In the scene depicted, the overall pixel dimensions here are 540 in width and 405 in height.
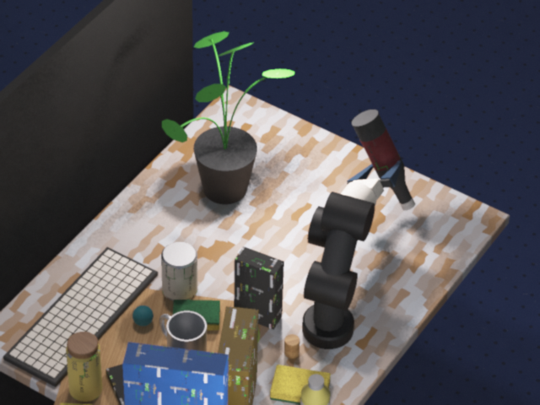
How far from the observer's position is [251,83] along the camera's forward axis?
5664 millimetres

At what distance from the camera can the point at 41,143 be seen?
4.158 metres

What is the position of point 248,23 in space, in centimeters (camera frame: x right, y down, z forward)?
(-6.3, -52.6, 584.8)

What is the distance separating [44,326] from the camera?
4.029 metres

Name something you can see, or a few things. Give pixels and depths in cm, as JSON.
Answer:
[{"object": "can", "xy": [179, 271], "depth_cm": 402.9}, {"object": "cylinder", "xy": [291, 346], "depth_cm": 397.7}]

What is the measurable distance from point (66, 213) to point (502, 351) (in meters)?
1.247

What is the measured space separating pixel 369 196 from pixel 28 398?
3.393 feet

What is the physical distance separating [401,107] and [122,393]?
1.929 meters

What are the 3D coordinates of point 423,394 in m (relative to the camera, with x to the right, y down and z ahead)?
(0.376, 0.471, 4.890)

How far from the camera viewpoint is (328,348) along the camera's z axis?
401.5 centimetres

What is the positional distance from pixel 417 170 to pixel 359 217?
61.45 inches

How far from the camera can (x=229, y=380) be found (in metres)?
3.732

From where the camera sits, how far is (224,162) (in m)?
4.217

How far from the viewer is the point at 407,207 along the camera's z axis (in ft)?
13.859

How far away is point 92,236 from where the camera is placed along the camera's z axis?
422.8 centimetres

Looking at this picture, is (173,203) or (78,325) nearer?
(78,325)

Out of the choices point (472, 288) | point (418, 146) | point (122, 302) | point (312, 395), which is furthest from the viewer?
point (418, 146)

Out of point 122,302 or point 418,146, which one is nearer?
point 122,302
